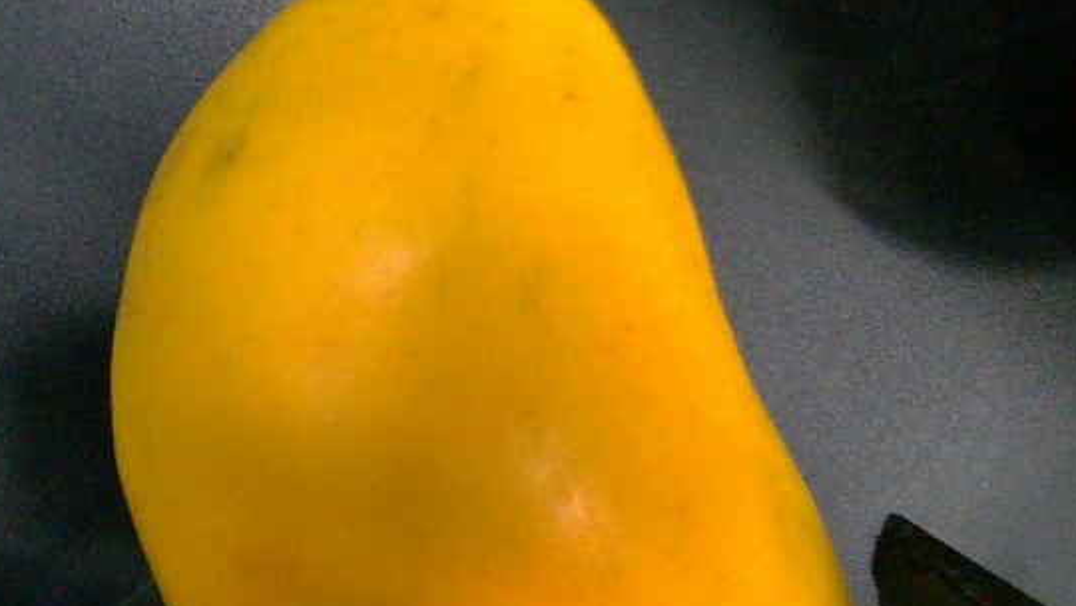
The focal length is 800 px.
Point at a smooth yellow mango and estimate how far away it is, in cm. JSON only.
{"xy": [465, 405], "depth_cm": 6.0}
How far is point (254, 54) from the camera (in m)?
0.07
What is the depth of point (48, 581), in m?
0.10
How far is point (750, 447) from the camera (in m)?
0.07
